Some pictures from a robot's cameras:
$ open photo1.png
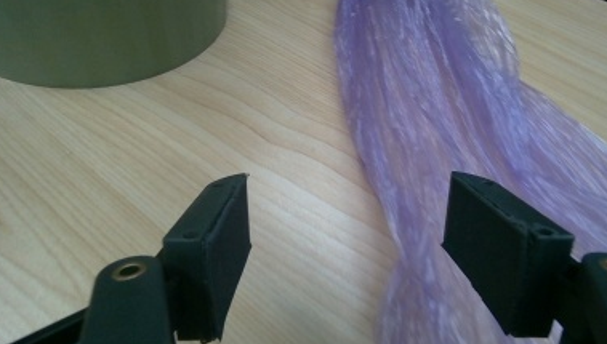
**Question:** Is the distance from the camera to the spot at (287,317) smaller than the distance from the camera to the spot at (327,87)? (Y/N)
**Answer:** Y.

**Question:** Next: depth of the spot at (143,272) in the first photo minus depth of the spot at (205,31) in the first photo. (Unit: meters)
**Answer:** -0.151 m.

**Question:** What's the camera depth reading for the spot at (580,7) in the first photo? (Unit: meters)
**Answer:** 0.331 m.

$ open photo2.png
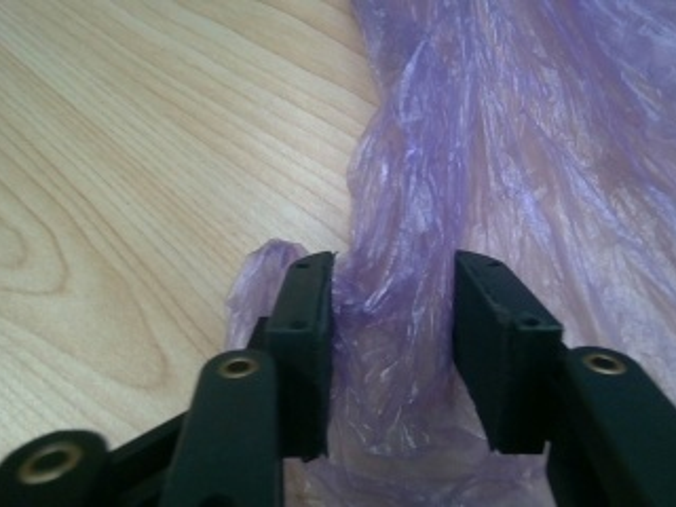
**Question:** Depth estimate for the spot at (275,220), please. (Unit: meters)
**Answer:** 0.125 m.

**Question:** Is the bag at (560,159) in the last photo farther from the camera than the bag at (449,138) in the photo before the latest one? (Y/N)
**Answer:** N.

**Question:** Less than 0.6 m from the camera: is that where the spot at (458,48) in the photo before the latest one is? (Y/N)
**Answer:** Y.

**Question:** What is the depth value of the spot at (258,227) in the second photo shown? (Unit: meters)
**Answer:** 0.123 m.

